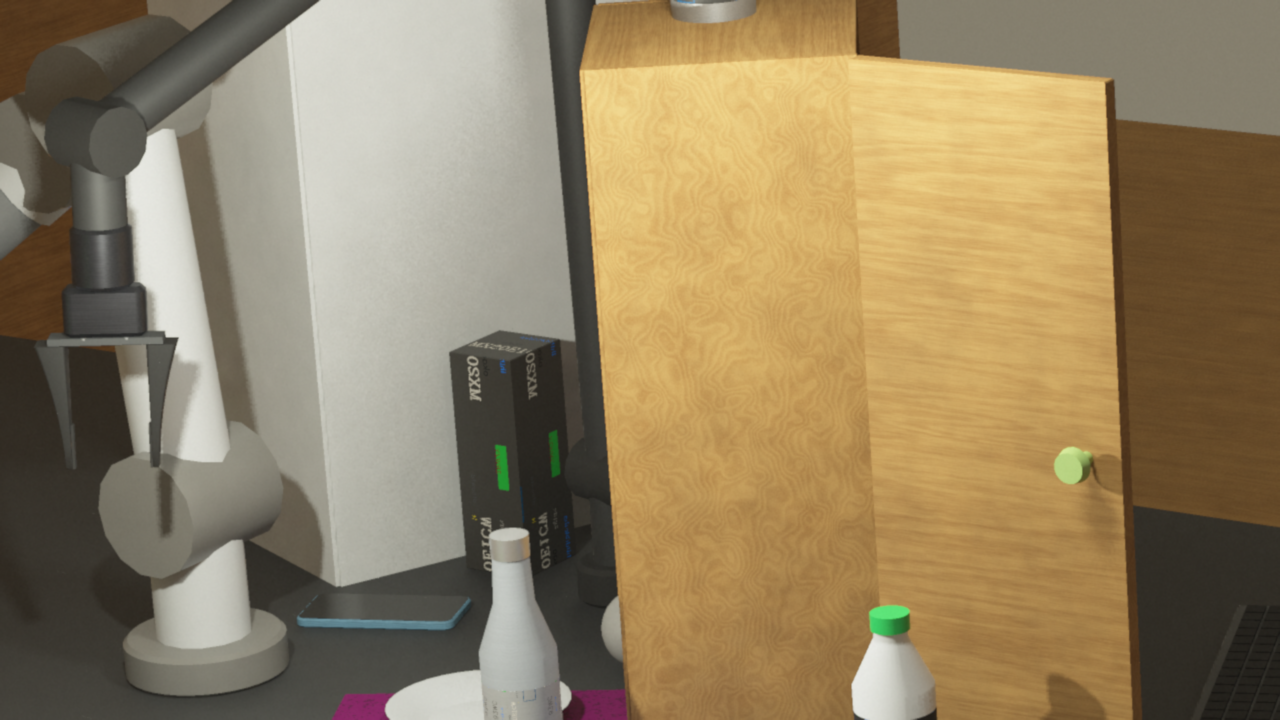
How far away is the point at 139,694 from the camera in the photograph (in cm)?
436.7

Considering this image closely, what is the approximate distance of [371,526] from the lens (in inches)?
181.18

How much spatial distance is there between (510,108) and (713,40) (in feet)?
2.059

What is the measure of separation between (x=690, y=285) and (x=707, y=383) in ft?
0.258

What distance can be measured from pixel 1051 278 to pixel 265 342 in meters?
1.010

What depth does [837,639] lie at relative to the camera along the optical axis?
403.4 centimetres

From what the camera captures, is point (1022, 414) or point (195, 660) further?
point (195, 660)

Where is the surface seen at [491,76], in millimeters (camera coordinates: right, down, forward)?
(-130, -248, 4567)

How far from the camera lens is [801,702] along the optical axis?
4050mm

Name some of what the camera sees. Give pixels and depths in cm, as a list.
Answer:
- bottle (893, 672): 386.8 cm

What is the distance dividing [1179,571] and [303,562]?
0.782 metres

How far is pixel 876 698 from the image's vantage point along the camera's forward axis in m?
3.868

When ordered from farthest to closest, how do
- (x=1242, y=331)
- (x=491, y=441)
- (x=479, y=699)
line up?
(x=1242, y=331)
(x=491, y=441)
(x=479, y=699)

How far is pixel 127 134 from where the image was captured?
13.290 ft

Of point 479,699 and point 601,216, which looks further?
point 479,699

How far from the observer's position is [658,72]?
12.827 feet

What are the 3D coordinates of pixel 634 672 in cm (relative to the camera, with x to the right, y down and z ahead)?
(-0.4, 24.3, 404.8)

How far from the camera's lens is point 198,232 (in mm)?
4701
